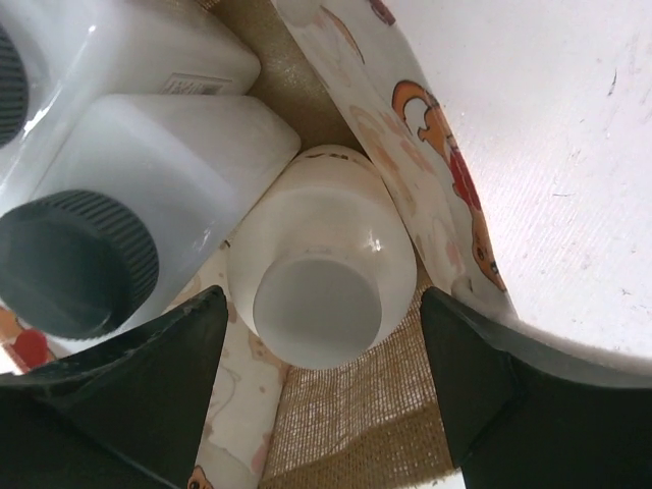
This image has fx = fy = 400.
- Depth ordering question: the dark-capped white bottle at column 83, row 260 in front of the cream bottle at column 318, row 276 relative to the camera? Return a boolean.
- True
- What depth does the camera see the point at column 534, row 160 at (metres)?
- 0.248 m
- From the camera's point of view, is the point at column 18, row 255 or the point at column 512, row 198 farther away?
- The point at column 512, row 198
- So how far away from us is the point at column 309, row 252 in this picture (metres)?
- 0.116 m
- how far away is the point at column 139, row 106 from the camera in this shot
In metres, please.
- 0.099 m
- How far from the camera would you say the point at column 155, row 318 is (metres)?
- 0.109 m
- Range to the point at column 126, row 344 (metres)?
- 0.089 m
